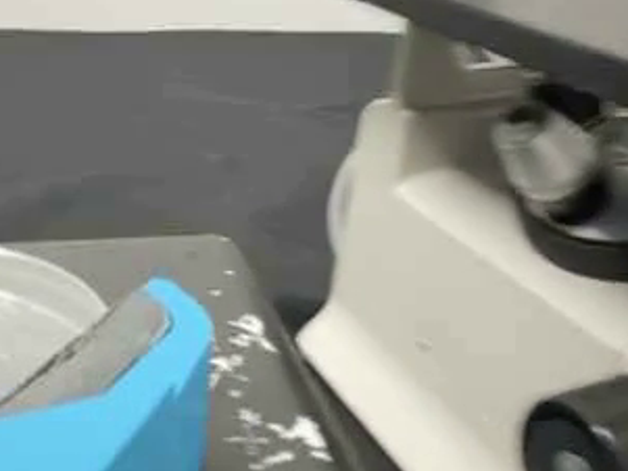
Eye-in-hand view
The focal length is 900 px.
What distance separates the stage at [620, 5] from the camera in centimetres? 28.0 cm
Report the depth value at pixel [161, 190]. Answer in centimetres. 60.7 cm
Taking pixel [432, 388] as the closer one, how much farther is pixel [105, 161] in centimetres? 27.1 cm
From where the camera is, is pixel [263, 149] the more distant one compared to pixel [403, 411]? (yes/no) yes
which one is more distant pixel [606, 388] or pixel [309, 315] pixel [309, 315]
